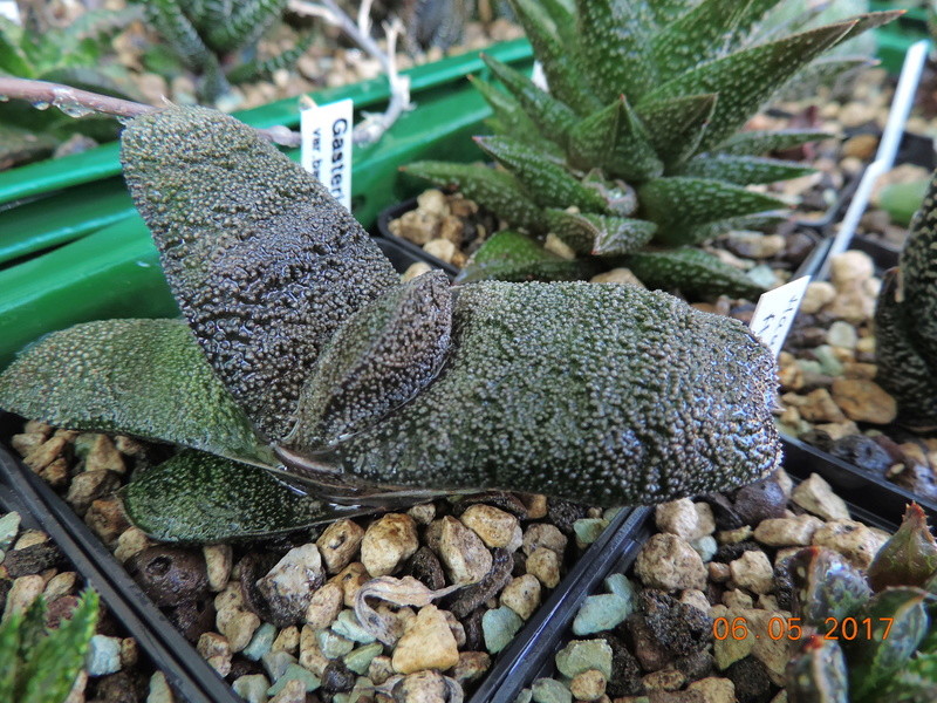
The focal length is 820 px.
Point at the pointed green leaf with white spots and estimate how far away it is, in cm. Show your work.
Pixel: (219, 502)
Edge pixels: (123, 495), (362, 511)
Size in the image = √((362 − 123)² + (511 − 495)²) = 240 px
True size ≈ 3.1 cm
Distance from the camera = focal length × true size ÷ size in the image = 820 × 3.1 ÷ 240 = 10.6 cm
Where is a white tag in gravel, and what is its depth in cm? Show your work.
Pixel: (328, 145)
Edge pixels: (321, 106), (347, 209)
Size in the image = √((347 − 321)² + (209 − 106)²) = 106 px
True size ≈ 2.0 cm
Distance from the camera = focal length × true size ÷ size in the image = 820 × 2.0 ÷ 106 = 15.5 cm
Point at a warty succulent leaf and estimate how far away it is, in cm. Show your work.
Pixel: (582, 398)
Edge pixels: (336, 448), (772, 388)
Size in the image = √((772 − 336)² + (448 − 388)²) = 440 px
True size ≈ 4.9 cm
Distance from the camera = focal length × true size ÷ size in the image = 820 × 4.9 ÷ 440 = 9.1 cm
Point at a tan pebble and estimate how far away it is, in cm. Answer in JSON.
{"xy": [425, 643], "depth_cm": 10.2}
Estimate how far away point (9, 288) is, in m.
0.13
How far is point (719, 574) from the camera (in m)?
0.12
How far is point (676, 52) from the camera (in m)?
0.14
